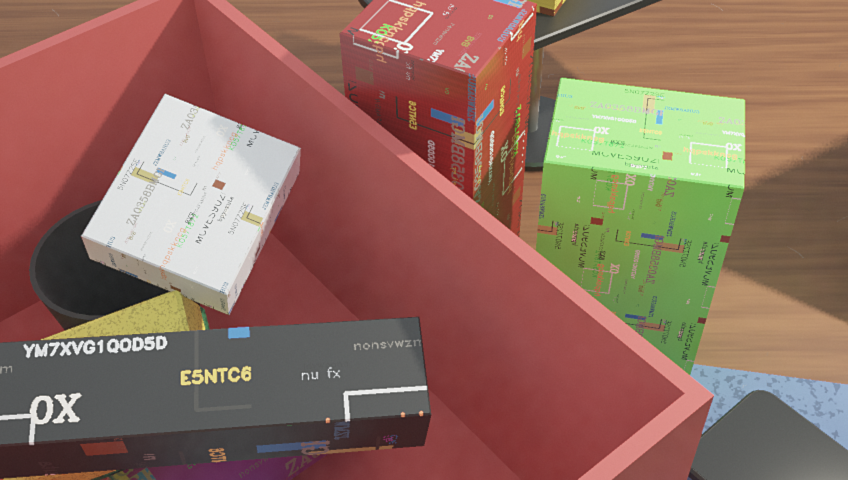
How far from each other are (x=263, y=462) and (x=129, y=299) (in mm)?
171

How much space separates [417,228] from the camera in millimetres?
516

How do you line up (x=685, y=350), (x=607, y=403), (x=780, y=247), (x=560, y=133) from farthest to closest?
(x=780, y=247) > (x=685, y=350) > (x=560, y=133) > (x=607, y=403)

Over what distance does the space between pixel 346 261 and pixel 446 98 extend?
0.504 ft

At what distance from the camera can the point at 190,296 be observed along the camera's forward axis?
0.51 metres

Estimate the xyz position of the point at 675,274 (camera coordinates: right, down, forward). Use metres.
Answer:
(0.127, 0.017, 0.528)

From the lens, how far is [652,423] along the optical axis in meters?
0.39

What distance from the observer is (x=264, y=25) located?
861mm

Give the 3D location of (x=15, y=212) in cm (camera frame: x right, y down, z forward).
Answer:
(-23.6, -1.6, 60.6)

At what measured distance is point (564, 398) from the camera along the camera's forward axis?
1.577ft

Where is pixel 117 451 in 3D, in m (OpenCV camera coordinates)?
(-0.131, 0.091, 0.450)

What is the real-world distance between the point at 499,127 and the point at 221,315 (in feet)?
0.74

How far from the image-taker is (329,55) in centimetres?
83.2

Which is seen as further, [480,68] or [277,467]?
[277,467]

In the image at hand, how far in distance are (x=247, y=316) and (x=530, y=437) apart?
20.6cm

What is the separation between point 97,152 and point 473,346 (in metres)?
0.26

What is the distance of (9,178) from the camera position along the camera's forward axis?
23.22 inches

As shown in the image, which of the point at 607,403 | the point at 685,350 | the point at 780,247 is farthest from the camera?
the point at 780,247

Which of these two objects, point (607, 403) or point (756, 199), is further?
point (756, 199)

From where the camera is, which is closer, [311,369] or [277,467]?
[311,369]

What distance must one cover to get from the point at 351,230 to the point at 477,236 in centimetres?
12.9

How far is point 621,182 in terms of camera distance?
49.2 cm

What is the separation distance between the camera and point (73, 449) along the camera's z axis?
17.42 inches
